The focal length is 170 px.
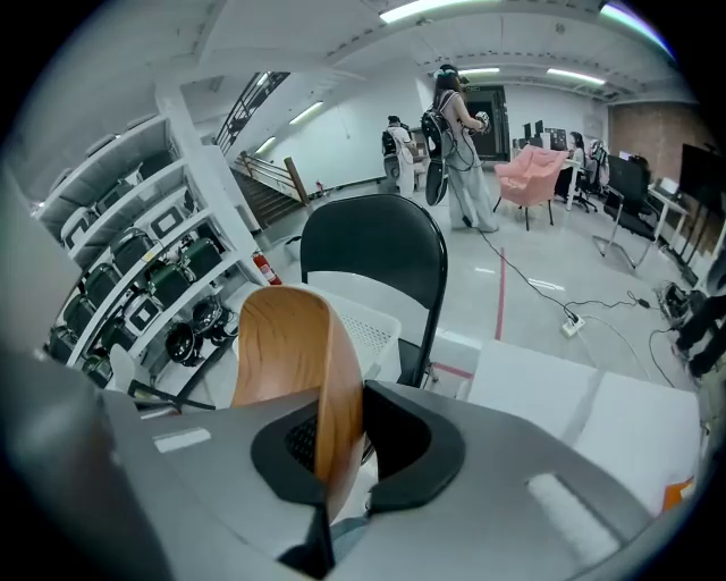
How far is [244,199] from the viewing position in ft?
9.074

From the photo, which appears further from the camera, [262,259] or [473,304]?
[262,259]

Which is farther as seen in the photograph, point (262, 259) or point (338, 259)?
point (262, 259)

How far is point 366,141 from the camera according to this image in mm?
3185

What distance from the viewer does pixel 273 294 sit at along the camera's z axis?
6.47 inches

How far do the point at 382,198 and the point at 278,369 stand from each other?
33.4cm

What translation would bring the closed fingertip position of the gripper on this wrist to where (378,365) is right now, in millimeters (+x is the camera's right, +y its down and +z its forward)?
(29, 49, 134)

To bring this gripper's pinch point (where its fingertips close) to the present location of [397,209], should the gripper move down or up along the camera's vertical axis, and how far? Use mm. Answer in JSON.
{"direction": "up", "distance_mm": 212}

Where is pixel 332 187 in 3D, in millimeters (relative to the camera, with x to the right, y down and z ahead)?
(-877, -3163, 4491)

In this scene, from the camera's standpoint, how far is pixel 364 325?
1.229ft

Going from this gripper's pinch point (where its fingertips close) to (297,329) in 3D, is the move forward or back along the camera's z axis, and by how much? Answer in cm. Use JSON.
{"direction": "forward", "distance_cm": 6.2}

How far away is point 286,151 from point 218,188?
15.798ft

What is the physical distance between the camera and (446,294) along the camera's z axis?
109.9 cm

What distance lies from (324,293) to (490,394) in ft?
1.472

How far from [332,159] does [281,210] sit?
1993 mm

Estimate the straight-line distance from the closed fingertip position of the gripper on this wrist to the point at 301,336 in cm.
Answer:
8.4

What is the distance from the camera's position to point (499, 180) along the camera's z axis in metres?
1.419

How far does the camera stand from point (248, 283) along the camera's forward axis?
5.555 feet

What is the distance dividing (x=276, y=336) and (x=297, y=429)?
138 millimetres

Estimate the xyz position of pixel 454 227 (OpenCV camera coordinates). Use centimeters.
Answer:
(102.2, -76.7, 171.4)

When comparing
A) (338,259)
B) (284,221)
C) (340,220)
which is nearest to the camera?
(340,220)

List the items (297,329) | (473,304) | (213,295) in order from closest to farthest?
(297,329)
(473,304)
(213,295)

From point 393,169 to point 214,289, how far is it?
3.313 metres

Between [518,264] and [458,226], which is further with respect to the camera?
[458,226]

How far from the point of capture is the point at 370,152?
3346mm

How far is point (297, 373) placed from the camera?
0.567 ft

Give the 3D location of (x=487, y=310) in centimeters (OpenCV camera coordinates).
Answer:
(75.5, 8.7, 90.9)
